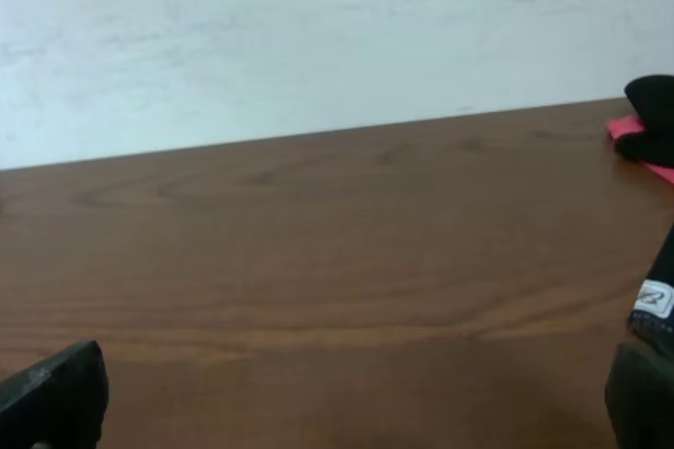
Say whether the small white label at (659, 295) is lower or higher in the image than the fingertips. In the image, the small white label at (659, 295) appears higher than the fingertips.
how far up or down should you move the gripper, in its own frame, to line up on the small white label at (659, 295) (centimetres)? It's 11.7 cm down in the gripper's frame.
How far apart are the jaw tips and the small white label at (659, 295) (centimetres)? I'd put it at 29.5 cm.
